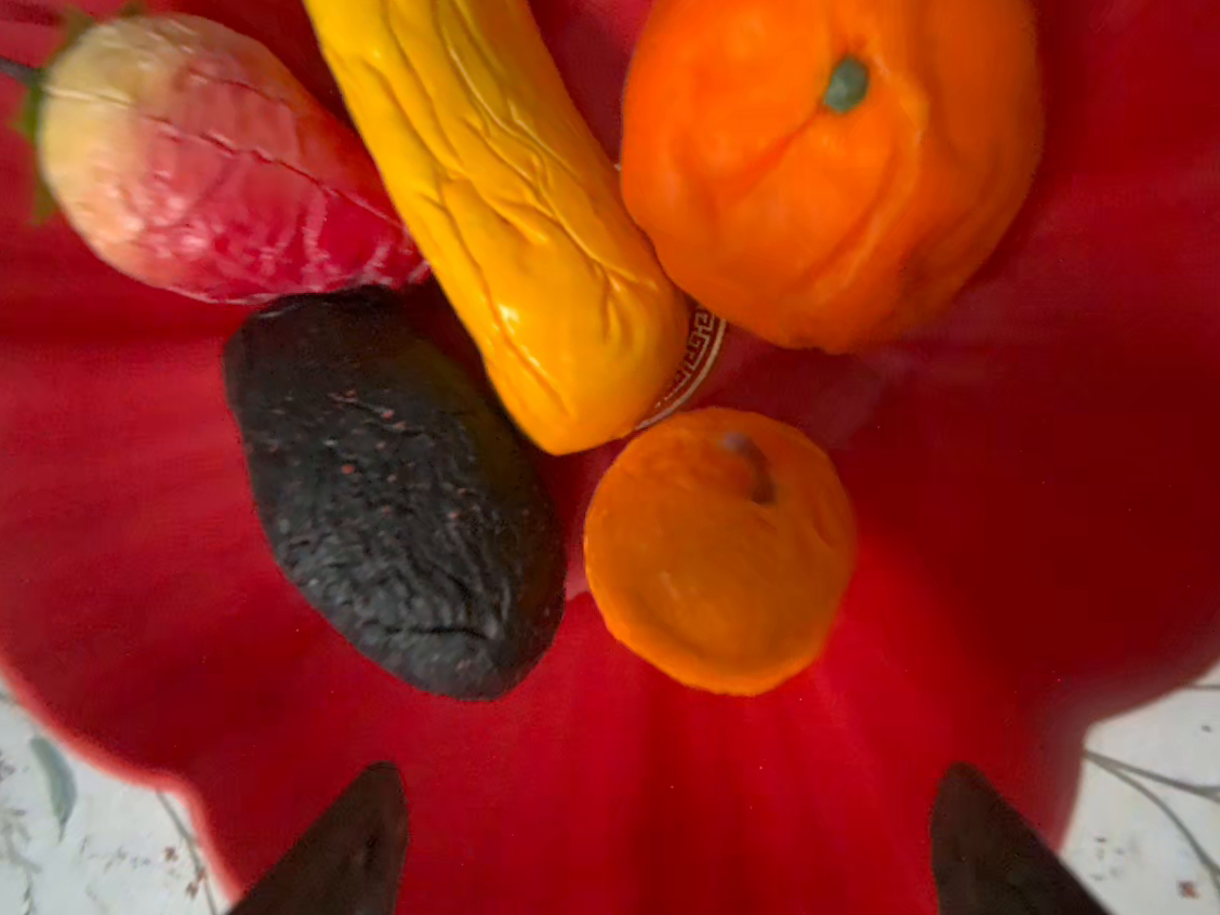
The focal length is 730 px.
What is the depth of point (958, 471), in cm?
14.8
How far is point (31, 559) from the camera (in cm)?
14.8
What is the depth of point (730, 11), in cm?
10.3
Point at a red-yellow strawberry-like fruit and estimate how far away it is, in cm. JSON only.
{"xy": [199, 169], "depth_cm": 12.9}
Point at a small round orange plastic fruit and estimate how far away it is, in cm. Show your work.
Location: (719, 520)
Opposite edges: (592, 502), (843, 593)
Size in pixels = sqrt((843 - 592)**2 + (593 - 502)**2) = 267 px
True size ~ 4.9 cm
Distance from the camera = focal length * true size / size in pixels = 730 * 4.9 / 267 = 13.4 cm
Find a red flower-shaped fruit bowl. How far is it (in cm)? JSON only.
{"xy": [1087, 452], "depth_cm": 13.2}
